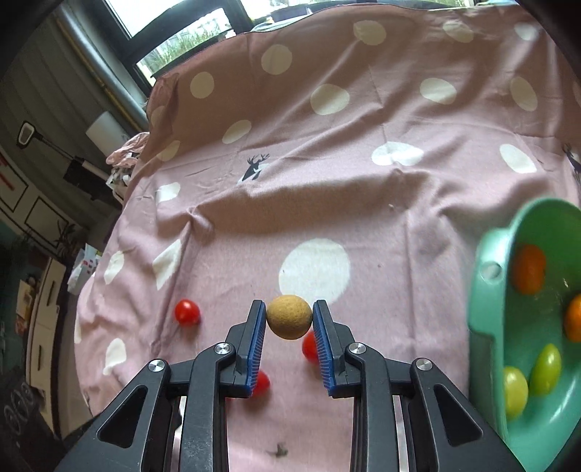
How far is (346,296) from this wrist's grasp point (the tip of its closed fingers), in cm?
7.2

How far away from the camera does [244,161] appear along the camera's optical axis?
33.6 cm

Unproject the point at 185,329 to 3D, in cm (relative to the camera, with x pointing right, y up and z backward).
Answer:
(-11.5, -8.9, -21.8)

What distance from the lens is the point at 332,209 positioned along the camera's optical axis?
217 mm

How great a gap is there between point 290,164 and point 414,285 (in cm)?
19.8

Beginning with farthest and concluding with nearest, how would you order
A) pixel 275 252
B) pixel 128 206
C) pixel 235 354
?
pixel 128 206 > pixel 275 252 > pixel 235 354

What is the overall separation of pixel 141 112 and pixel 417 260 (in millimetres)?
1247

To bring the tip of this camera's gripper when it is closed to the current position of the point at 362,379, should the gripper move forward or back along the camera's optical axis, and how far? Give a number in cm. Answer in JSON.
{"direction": "back", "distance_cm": 6.5}

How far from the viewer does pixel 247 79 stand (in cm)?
36.7

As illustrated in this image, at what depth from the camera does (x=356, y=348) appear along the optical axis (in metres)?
0.078

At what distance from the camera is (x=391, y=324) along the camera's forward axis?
0.150 m

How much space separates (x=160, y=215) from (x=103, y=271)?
0.201 m

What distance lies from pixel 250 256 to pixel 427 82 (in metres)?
0.408

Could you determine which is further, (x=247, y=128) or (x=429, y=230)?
(x=247, y=128)

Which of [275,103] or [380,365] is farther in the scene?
[275,103]

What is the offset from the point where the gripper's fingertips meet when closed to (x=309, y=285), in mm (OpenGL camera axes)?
(17, 4, -72)

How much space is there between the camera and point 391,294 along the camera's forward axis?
0.163 meters

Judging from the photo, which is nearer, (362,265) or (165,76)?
(362,265)

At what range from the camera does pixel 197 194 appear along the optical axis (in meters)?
0.333

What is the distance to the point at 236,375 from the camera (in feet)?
0.232

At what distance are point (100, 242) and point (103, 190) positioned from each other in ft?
2.050

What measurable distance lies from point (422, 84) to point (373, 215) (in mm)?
296

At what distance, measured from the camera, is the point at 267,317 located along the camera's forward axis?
12.0 cm

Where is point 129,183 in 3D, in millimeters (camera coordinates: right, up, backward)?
(-417, 171, -458)

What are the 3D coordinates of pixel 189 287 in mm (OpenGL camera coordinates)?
(-117, -44, -241)

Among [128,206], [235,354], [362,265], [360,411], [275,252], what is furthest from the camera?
[128,206]

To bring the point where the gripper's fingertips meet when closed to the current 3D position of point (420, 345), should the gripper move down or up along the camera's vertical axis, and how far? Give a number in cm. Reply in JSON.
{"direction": "down", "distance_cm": 2.9}
